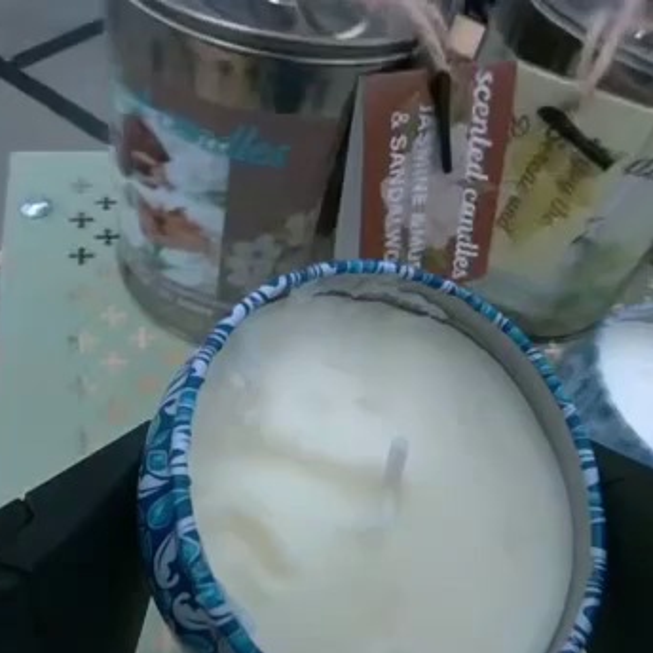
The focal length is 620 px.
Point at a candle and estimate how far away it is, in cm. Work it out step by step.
Location: (376, 479)
Edges: (141, 471), (598, 471)
Span in the image = 598 - 141 = 457 px
Physical span ~ 6.2 cm
Depth = focal length * physical span / span in the image = 620 * 6.2 / 457 = 8.4 cm
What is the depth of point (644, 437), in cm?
14.6
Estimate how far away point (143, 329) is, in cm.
18.3
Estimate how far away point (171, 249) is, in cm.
15.6
